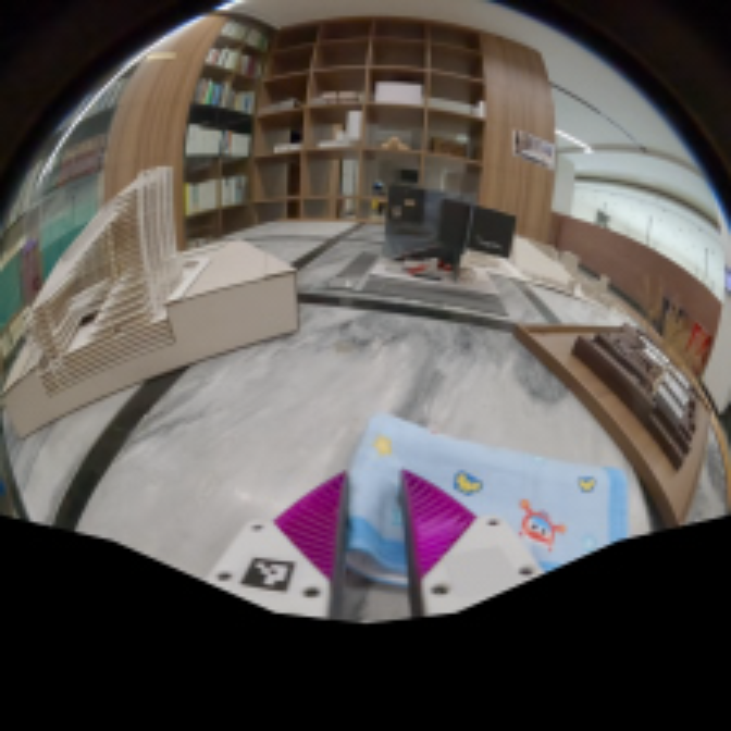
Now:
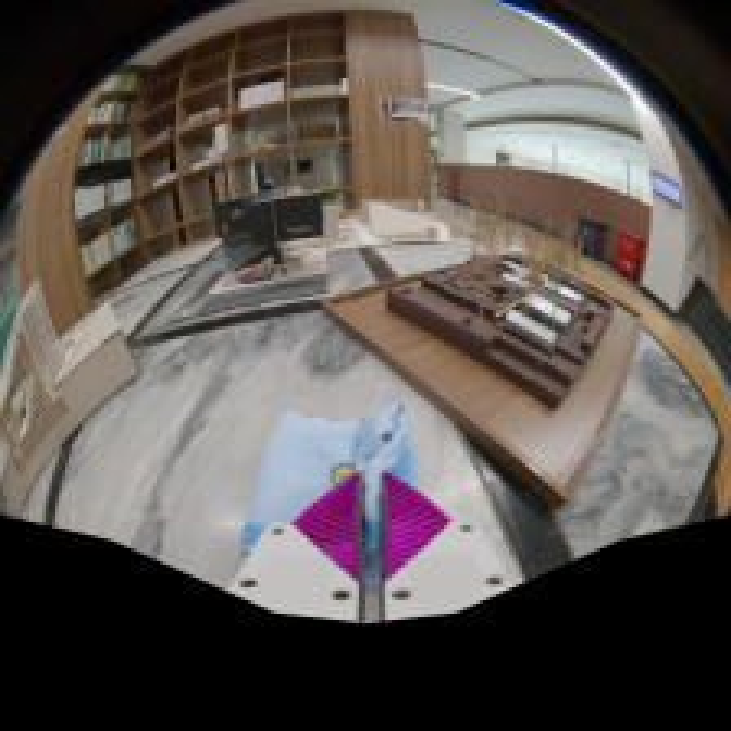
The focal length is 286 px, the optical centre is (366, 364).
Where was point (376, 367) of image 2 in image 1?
[578, 405]
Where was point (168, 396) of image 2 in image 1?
[355, 372]
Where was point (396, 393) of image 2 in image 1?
[598, 434]
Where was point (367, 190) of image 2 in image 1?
hidden
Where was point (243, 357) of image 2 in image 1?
[449, 356]
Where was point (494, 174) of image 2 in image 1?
[595, 234]
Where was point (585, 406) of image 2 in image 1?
[686, 472]
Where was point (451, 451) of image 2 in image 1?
[634, 489]
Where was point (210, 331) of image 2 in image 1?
[389, 314]
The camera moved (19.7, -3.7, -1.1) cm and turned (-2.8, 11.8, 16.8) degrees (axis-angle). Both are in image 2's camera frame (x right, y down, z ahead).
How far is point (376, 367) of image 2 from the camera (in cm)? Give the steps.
In image 1: (578, 405)
Lens distortion: too large to triangulate
Depth by eye ~ 34.7 cm
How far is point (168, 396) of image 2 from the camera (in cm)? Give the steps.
In image 1: (355, 372)
Lens distortion: too large to triangulate
Depth by eye ~ 32.1 cm
